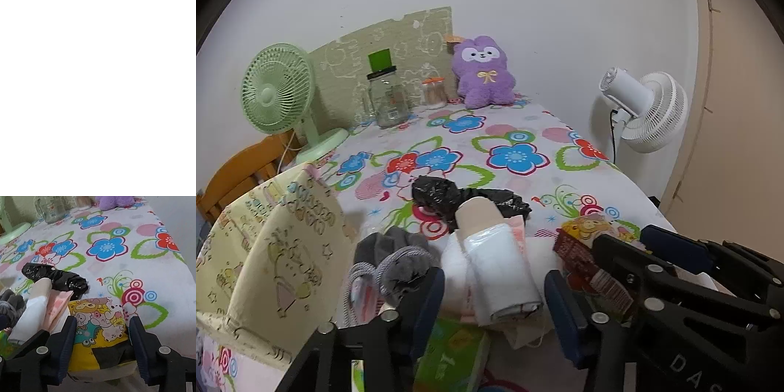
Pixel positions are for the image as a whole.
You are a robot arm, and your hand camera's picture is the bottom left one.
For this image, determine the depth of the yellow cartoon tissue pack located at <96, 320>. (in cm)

13.0 centimetres

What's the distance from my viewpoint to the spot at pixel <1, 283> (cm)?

27.5 centimetres

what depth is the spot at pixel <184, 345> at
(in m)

0.132 metres

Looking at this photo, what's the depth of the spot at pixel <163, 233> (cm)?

28.0 centimetres

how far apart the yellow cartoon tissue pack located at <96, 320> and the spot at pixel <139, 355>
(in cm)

5.2 centimetres

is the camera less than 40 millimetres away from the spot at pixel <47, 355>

No

